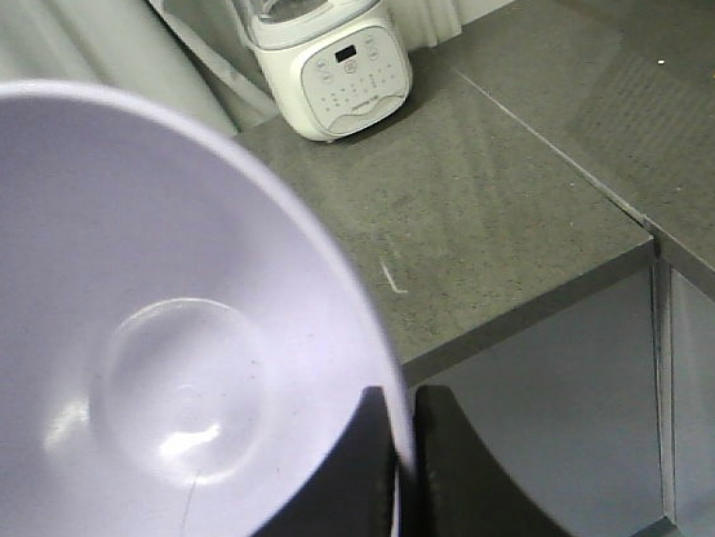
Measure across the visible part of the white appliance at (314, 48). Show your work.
True size ≈ 19.3 cm
Endpoints: (262, 69), (391, 19)
Apparent size = √((391 - 262)² + (69 - 19)²) = 138 px
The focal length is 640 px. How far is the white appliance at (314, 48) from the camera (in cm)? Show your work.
Depth = focal length × true size / apparent size = 640 × 19.3 / 138 = 89.5 cm
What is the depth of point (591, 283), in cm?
64.9
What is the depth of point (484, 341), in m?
0.642
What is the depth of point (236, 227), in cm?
14.6
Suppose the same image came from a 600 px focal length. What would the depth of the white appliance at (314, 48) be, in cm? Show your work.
Depth = focal length × true size / apparent size = 600 × 19.3 / 138 = 83.9 cm
